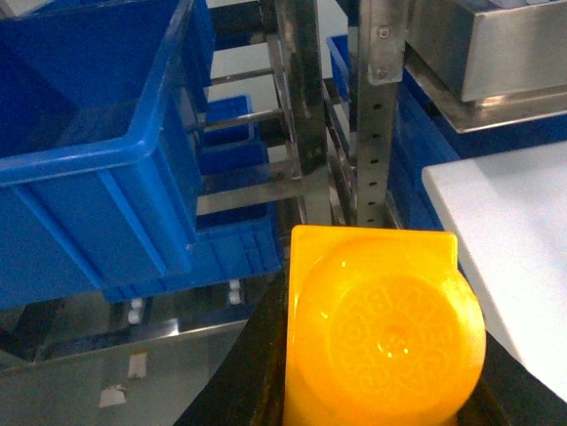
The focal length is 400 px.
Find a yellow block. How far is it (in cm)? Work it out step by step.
Position in the image: (380, 332)
Endpoints: (288, 327), (484, 327)
Apparent size = 484 - 288 = 196 px
Actual size ~ 3.2 cm
Distance = focal length * actual size / apparent size = 400 * 3.2 / 196 = 6.5 cm
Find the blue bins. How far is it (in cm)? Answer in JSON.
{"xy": [93, 152], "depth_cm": 28.4}
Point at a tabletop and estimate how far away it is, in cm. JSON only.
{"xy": [541, 251], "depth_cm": 35.0}
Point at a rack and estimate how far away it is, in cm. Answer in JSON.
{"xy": [380, 85], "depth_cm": 46.7}
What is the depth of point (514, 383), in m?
0.065
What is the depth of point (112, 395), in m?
1.009
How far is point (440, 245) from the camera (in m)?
0.072
